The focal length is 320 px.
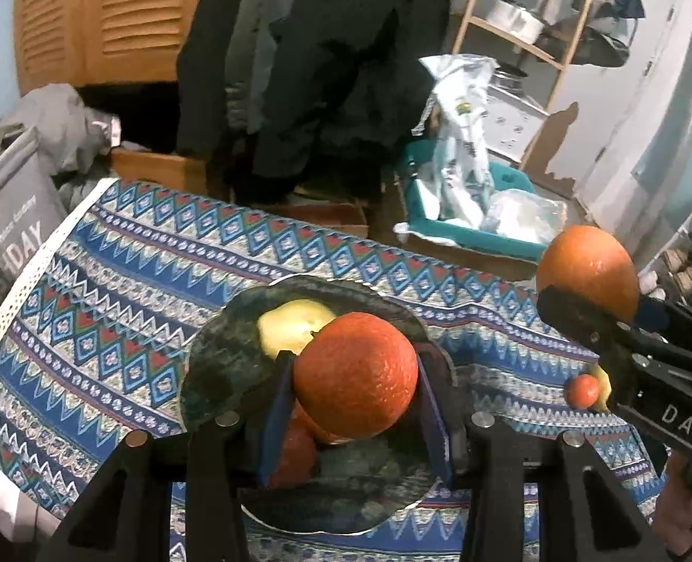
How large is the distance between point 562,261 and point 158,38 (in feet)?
2.494

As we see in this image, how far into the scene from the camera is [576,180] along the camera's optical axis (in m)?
1.516

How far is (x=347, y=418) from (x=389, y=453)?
0.213 metres

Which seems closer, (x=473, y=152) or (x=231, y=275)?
(x=231, y=275)

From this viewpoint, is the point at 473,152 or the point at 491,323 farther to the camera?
the point at 473,152

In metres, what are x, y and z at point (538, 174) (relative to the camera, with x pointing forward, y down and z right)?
(1.548, -0.633, 1.140)

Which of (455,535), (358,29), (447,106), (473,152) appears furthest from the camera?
(473,152)

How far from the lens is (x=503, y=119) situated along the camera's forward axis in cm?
63.2

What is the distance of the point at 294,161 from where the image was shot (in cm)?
53.5

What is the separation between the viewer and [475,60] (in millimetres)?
440

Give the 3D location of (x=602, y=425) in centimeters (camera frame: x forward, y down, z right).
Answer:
(32.1, 22.0, 38.4)

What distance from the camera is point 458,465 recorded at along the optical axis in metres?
0.065

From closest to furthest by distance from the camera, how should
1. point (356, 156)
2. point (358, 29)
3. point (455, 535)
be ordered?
point (455, 535) < point (358, 29) < point (356, 156)

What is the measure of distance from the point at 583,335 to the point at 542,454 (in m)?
0.065

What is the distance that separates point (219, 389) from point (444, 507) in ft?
0.785

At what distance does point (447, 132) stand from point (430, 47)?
17.5 centimetres

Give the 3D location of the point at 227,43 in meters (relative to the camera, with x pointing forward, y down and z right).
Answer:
(0.392, -0.396, -0.201)

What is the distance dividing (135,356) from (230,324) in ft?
0.374

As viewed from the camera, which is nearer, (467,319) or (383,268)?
(467,319)

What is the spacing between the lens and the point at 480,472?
0.063 metres

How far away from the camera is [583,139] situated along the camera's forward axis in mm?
1296

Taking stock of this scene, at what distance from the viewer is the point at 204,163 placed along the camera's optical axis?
0.674m

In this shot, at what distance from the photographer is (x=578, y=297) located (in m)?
0.111
